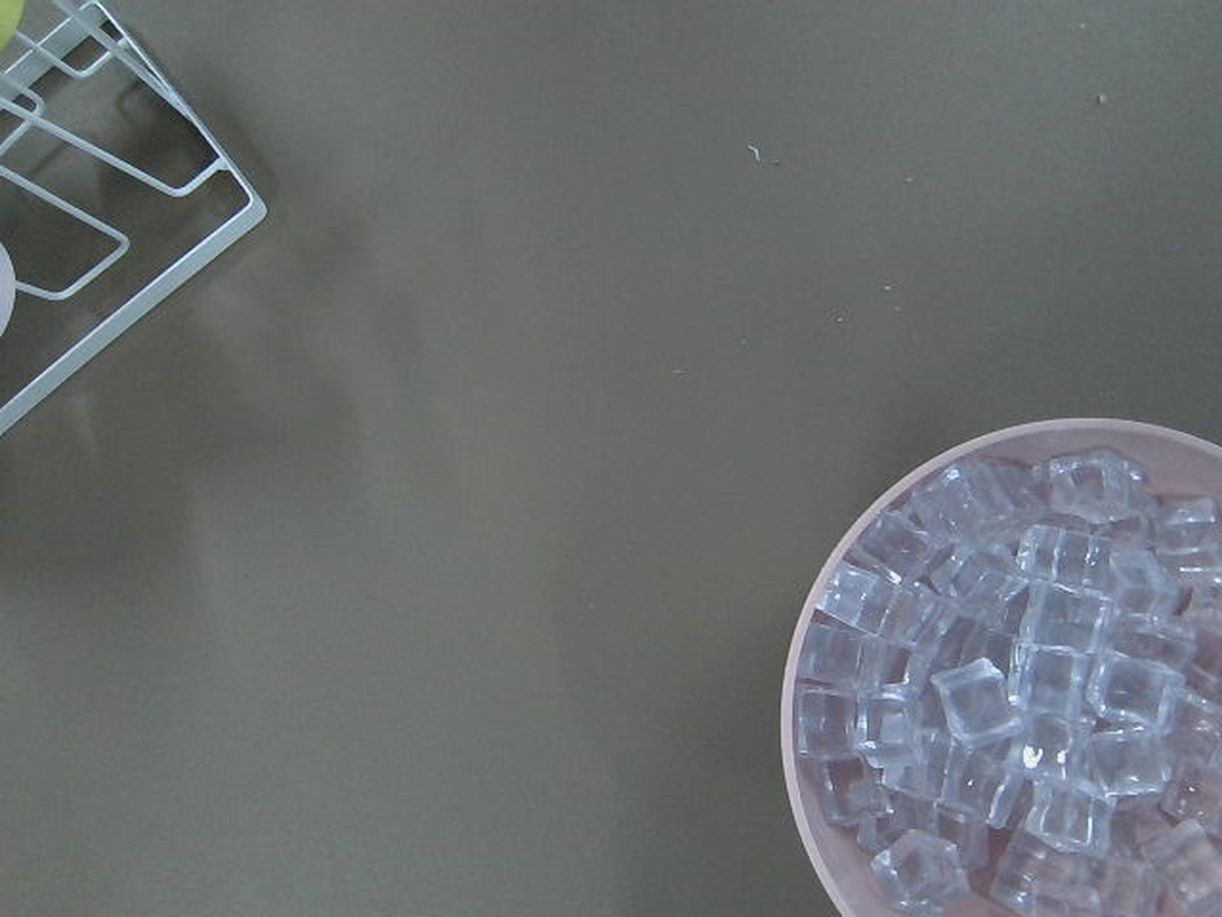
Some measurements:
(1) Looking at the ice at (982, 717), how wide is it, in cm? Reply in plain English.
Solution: To grasp the ice at (982, 717), the gripper must open about 2.2 cm.
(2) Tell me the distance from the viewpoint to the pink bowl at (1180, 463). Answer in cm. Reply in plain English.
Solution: The depth of the pink bowl at (1180, 463) is 29.5 cm.
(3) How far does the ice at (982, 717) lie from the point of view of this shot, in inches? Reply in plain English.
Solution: Seen from the camera, the ice at (982, 717) lies at a depth of 12.4 in.
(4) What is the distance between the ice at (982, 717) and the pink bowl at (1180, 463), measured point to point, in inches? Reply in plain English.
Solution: Taking depth into account, the ice at (982, 717) and the pink bowl at (1180, 463) are 4.3 in apart.
